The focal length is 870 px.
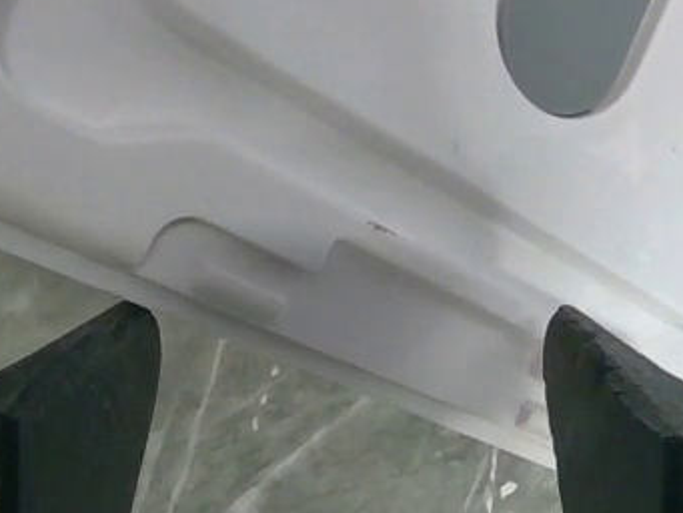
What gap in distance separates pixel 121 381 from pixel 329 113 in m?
0.05

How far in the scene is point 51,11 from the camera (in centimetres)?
12.1

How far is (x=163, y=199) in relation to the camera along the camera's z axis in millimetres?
131

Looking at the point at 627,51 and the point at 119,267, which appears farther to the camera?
the point at 627,51

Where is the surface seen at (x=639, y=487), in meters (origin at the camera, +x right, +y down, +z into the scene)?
(0.032, 0.025, 0.092)

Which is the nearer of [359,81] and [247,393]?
[359,81]

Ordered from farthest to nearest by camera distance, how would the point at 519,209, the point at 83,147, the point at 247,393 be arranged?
the point at 247,393, the point at 519,209, the point at 83,147

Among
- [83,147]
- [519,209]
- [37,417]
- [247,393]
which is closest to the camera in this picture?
[37,417]

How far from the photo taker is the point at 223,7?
0.424ft

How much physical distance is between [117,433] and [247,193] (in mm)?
40

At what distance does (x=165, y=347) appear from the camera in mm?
294

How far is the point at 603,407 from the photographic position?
0.11 meters

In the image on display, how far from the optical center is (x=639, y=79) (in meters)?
0.17

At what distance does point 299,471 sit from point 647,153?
0.20 m

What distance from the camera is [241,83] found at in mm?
133

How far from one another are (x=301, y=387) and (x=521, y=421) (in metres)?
0.16

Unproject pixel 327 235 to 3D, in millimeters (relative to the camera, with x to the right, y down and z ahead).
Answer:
(-2, -4, 145)

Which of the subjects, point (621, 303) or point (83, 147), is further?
point (621, 303)

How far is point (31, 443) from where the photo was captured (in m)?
0.10

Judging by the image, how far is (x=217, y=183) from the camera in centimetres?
13.4

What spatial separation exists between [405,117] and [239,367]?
17.8 centimetres

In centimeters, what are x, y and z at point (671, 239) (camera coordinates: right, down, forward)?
(6.9, -0.4, 17.6)

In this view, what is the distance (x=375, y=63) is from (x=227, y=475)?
0.674 feet
